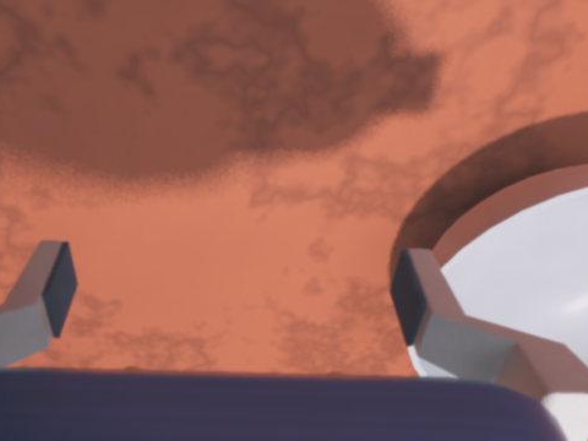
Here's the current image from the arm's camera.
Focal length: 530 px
From the wrist camera view, is the bowl near 544,263 on the gripper's left side? Reply YES or NO. -> NO.
From the wrist camera view, is the point at 107,239 on the gripper's left side? Reply YES or NO. -> YES.
From the wrist camera view, is the point at 586,125 on the gripper's left side? Reply YES or NO. -> NO.
